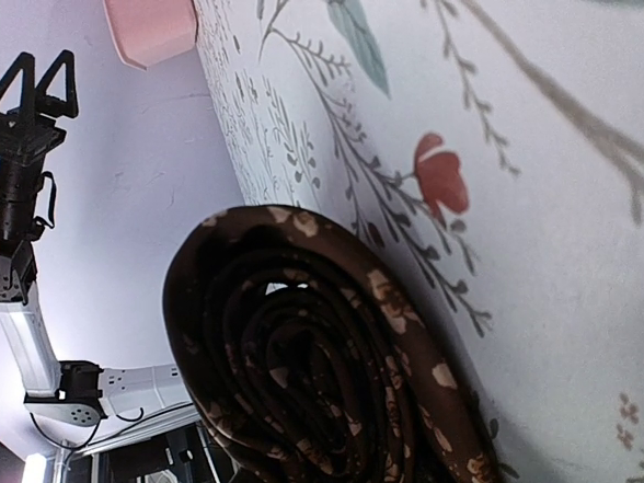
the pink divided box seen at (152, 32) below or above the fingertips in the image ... Above
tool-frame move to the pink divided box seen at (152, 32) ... Left: 17.7 cm / up: 16.5 cm / forward: 29.0 cm
